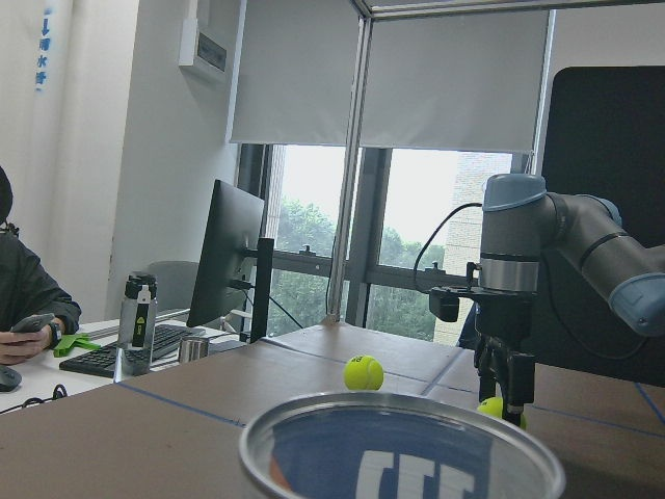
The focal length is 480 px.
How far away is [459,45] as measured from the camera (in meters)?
2.481

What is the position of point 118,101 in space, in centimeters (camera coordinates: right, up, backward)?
(-97.8, 68.9, -220.6)

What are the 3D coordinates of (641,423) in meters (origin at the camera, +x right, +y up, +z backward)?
(0.533, -0.296, -0.830)

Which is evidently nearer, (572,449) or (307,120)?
(572,449)

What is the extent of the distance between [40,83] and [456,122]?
1999 millimetres

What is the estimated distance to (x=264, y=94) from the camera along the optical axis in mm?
2848

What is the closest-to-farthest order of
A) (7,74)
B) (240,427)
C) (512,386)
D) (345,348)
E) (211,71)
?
(512,386) < (240,427) < (345,348) < (7,74) < (211,71)

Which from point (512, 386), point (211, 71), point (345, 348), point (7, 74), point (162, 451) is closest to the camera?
point (162, 451)

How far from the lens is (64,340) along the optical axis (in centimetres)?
119.0

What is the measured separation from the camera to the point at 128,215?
2.292 metres

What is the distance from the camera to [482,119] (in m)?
2.443

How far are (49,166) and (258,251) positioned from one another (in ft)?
5.311

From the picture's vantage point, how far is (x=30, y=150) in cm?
224.1

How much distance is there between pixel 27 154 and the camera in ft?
7.314

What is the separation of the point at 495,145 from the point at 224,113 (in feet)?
5.049

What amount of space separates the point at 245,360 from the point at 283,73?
2.259m

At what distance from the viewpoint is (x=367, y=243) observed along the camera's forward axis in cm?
291.7

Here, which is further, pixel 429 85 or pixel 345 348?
pixel 429 85

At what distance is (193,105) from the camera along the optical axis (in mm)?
2600

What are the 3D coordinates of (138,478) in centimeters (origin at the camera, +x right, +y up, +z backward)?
(-18.9, -22.1, -47.0)

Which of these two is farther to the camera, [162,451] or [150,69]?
[150,69]

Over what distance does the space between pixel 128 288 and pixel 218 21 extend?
7.147ft

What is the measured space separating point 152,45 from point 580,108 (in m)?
2.005
